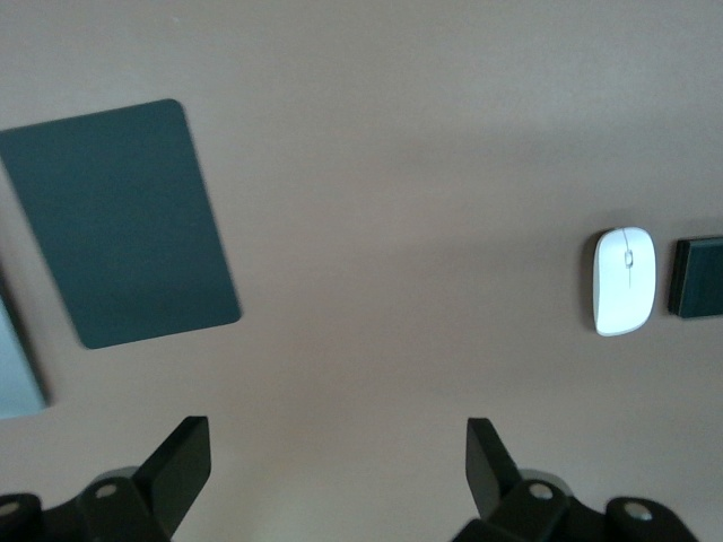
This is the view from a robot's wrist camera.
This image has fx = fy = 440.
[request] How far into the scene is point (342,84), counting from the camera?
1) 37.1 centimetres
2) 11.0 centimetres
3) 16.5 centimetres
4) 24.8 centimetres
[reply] 1) 37.1 centimetres
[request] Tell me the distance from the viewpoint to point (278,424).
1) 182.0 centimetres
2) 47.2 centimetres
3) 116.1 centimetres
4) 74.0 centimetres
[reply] 2) 47.2 centimetres
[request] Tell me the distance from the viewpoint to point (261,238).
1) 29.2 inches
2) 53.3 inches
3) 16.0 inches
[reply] 3) 16.0 inches
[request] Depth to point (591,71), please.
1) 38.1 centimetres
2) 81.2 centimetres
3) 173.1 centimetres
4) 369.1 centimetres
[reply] 1) 38.1 centimetres
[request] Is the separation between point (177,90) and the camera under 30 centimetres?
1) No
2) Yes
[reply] 1) No
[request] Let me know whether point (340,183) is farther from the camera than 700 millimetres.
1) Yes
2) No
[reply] 2) No
